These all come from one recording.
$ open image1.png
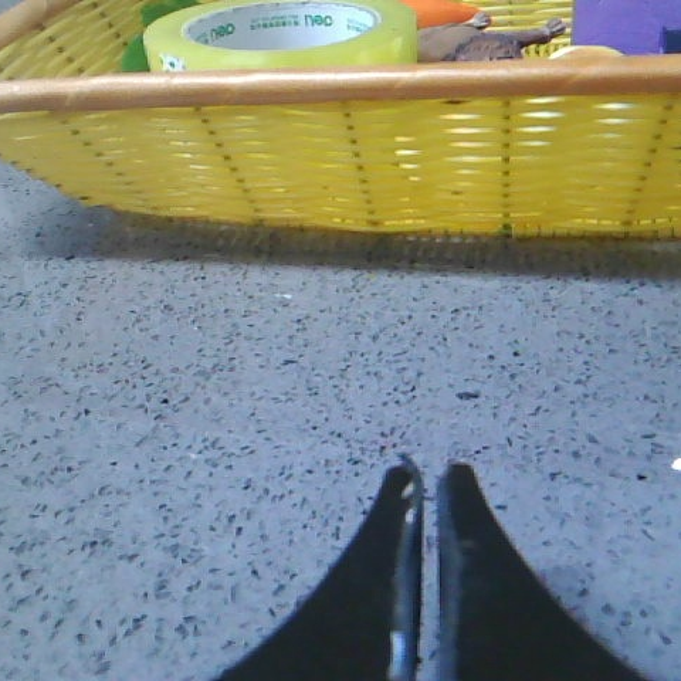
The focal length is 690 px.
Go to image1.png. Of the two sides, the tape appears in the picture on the left.
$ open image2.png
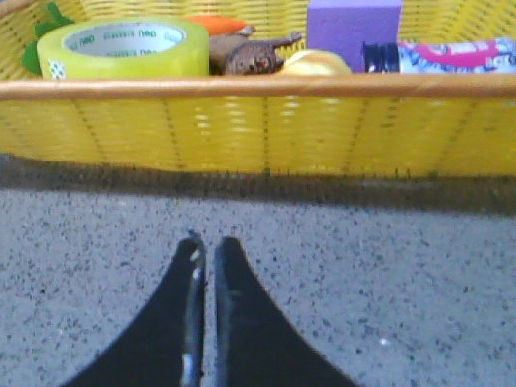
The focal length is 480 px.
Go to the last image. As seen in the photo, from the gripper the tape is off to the left.
